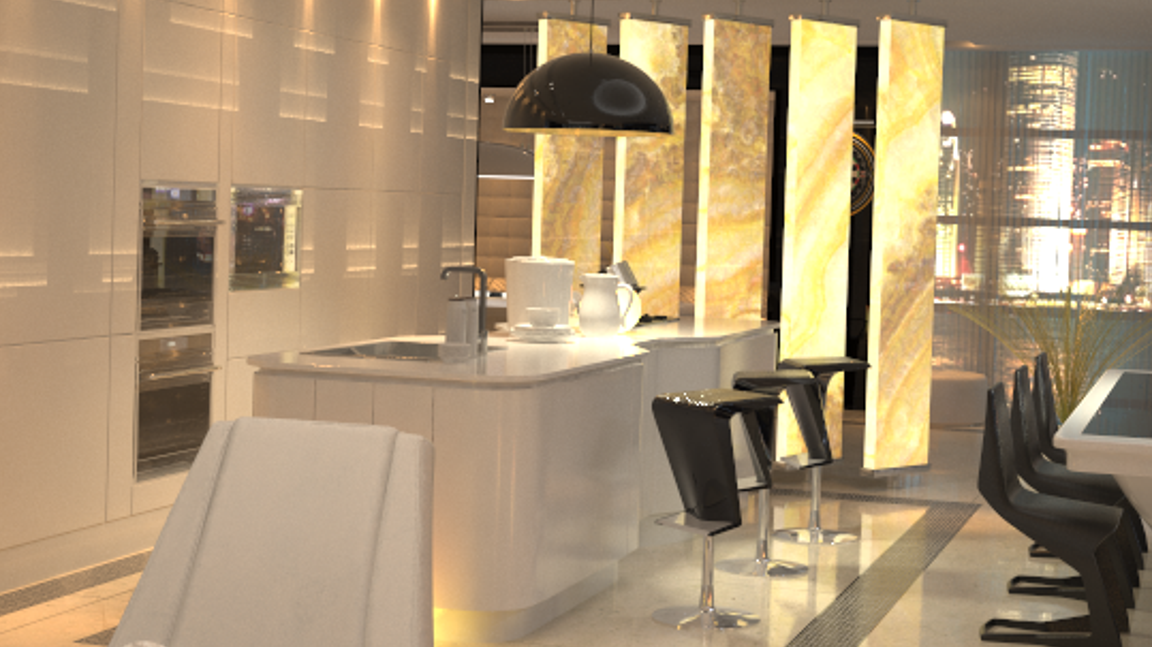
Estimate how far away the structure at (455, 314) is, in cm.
669.1
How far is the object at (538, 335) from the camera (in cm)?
749.1
